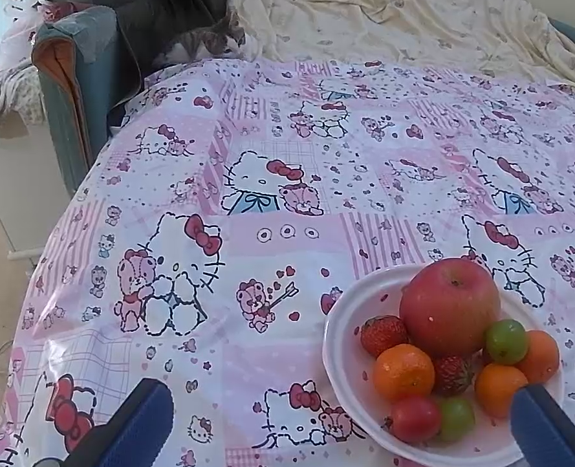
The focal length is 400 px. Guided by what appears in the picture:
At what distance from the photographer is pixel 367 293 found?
33.1cm

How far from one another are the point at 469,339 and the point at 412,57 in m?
0.951

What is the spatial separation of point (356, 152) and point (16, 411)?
486 mm

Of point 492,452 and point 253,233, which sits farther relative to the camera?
point 253,233

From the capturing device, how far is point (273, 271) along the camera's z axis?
13.67 inches

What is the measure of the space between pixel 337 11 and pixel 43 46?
1.099 metres

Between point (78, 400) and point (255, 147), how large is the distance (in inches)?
14.96

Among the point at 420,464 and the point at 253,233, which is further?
the point at 253,233

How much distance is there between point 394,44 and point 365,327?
39.81 inches

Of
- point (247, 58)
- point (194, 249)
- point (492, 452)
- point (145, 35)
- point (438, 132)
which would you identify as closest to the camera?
point (492, 452)

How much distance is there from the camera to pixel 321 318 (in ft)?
1.022

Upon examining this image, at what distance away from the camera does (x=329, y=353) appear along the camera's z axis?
0.900 feet

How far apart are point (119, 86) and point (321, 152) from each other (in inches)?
13.50

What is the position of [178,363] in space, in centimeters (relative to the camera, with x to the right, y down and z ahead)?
(-7.8, 8.9, 26.2)

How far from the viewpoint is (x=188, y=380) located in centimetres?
25.4

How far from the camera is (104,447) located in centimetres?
7.2

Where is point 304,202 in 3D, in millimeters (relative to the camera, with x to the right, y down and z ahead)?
(19, -34, 432)

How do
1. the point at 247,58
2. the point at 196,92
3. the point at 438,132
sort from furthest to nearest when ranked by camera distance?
the point at 247,58 > the point at 438,132 > the point at 196,92

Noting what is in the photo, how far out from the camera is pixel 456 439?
0.764 ft

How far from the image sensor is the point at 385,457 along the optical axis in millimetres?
228

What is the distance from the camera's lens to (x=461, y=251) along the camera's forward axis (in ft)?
1.264

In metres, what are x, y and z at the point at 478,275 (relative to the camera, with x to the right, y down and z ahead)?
(0.145, 0.030, 0.277)

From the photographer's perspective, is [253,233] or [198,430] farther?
[253,233]
